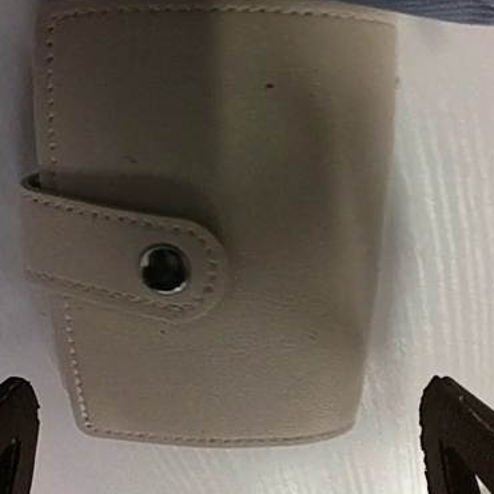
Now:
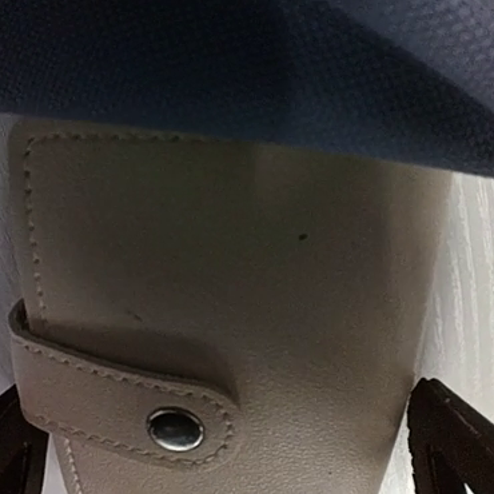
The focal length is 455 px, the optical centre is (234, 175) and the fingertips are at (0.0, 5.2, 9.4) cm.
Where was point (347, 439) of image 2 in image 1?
[324, 298]
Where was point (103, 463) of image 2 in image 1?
[98, 327]
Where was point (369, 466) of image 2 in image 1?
[346, 337]
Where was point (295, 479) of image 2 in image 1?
[279, 343]
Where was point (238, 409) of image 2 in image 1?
[221, 247]
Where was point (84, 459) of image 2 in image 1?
[80, 324]
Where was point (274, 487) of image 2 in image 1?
[259, 353]
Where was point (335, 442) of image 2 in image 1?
[313, 300]
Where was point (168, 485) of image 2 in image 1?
[159, 350]
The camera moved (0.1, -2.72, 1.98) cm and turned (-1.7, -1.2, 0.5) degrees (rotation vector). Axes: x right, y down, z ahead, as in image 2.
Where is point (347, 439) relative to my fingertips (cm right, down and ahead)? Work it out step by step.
Match in image 1: (324, 298)
Lens distortion: too large to triangulate
Depth by eye ≈ 7.4 cm
Right of the camera ≈ 2.1 cm
Down from the camera ≈ 5.0 cm
Offset = (right, down, depth) − fingertips = (2.1, 5.0, 7.4) − (0.0, 5.2, 9.4) = (2.1, -0.2, -2.0) cm
Between the fingers? maybe
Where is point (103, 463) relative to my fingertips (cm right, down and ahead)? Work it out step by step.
Match in image 1: (98, 327)
Lens distortion: too large to triangulate
Depth by eye ≈ 7.5 cm
Right of the camera ≈ -2.6 cm
Down from the camera ≈ 5.7 cm
Offset = (right, down, depth) − fingertips = (-2.6, 5.7, 7.5) − (0.0, 5.2, 9.4) = (-2.6, 0.5, -1.9) cm
Between the fingers? maybe
